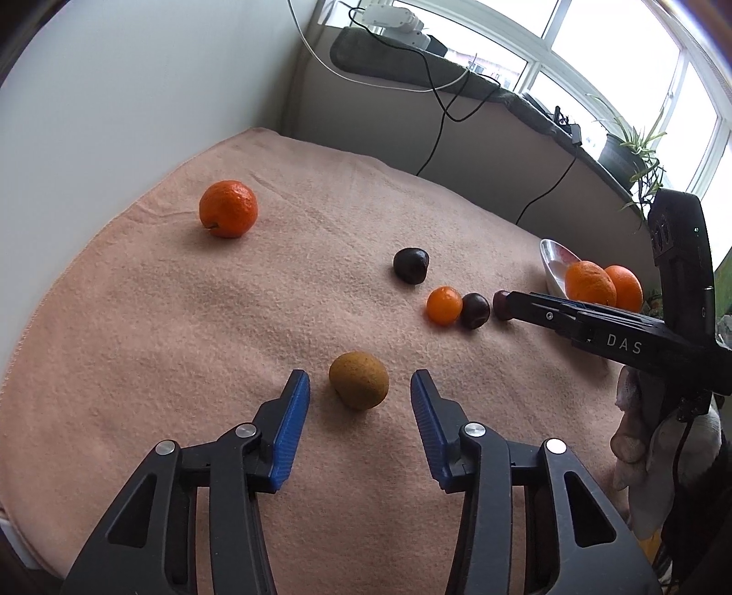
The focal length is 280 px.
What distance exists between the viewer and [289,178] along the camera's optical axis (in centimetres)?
24.5

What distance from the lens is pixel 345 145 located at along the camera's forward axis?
44.6 cm

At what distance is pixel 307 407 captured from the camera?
0.112m

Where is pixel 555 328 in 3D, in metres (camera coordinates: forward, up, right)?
(0.147, -0.015, 0.124)

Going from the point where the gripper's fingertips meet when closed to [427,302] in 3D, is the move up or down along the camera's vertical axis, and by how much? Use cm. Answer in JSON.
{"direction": "up", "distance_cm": 3.6}

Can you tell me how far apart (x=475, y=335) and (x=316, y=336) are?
110mm

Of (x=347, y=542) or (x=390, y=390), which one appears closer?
(x=347, y=542)

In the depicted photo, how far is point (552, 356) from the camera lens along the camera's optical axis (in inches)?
7.69

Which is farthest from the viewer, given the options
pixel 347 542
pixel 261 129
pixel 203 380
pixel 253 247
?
pixel 261 129

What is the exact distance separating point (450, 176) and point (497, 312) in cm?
35.6

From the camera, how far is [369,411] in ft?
0.410

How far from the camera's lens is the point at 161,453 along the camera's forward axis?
60mm

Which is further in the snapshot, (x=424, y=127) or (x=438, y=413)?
(x=424, y=127)

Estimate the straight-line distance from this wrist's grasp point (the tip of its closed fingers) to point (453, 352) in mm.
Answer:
67

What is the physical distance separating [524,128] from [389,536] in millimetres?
579

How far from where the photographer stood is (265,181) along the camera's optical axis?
0.753 ft

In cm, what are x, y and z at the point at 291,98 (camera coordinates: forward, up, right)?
(38.9, 36.6, -12.3)

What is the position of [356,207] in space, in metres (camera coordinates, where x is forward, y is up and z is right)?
(0.244, 0.088, -0.004)

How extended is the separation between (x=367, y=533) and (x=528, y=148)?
581 millimetres

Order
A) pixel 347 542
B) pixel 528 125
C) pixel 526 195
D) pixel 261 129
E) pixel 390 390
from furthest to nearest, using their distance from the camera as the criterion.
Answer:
1. pixel 526 195
2. pixel 528 125
3. pixel 261 129
4. pixel 390 390
5. pixel 347 542

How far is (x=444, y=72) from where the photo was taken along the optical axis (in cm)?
32.9

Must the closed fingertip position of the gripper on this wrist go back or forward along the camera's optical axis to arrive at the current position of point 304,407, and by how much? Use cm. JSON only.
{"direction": "back", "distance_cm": 2.3}

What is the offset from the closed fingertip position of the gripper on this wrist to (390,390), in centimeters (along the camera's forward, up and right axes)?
(0.5, -0.8, 1.5)

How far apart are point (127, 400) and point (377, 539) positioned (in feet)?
0.395

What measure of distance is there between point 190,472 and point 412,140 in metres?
0.512

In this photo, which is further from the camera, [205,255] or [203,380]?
[205,255]

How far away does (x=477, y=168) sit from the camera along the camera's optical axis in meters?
0.440
